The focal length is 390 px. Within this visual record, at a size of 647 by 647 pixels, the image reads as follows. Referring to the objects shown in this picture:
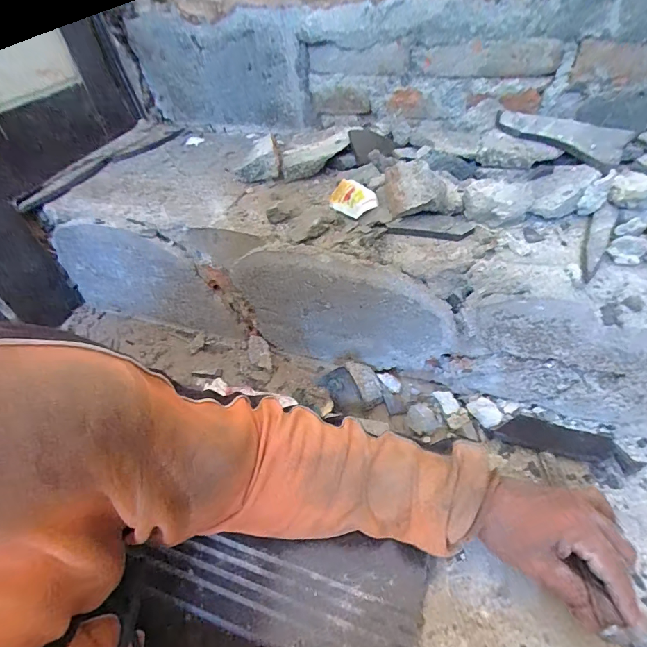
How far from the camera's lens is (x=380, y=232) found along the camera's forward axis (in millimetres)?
398

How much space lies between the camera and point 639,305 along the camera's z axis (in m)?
0.32

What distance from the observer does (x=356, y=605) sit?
1.066ft

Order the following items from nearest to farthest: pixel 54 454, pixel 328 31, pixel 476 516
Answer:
pixel 54 454
pixel 476 516
pixel 328 31

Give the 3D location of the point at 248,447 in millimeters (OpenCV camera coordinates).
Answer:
(-63, 105, 330)

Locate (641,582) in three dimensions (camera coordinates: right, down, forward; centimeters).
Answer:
(26.8, 21.9, 32.3)

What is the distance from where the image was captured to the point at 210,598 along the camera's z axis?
33.9cm

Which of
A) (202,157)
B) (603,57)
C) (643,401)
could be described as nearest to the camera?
(643,401)

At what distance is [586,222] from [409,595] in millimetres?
385

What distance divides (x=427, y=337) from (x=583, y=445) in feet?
0.65

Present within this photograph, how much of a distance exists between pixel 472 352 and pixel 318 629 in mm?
298

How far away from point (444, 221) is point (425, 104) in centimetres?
23.4

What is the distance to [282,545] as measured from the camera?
14.30 inches

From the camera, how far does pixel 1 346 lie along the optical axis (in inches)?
6.60

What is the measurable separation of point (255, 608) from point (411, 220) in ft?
1.26

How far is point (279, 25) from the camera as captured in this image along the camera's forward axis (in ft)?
1.64

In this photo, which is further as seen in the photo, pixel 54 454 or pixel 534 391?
pixel 534 391

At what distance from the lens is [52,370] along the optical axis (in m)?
0.18

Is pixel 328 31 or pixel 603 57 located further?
pixel 328 31

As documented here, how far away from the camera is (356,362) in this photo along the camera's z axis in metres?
0.48

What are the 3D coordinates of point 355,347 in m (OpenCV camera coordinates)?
(0.039, 0.029, 0.465)

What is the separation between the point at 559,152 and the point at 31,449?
20.50 inches

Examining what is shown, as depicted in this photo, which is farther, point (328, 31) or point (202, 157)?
point (202, 157)
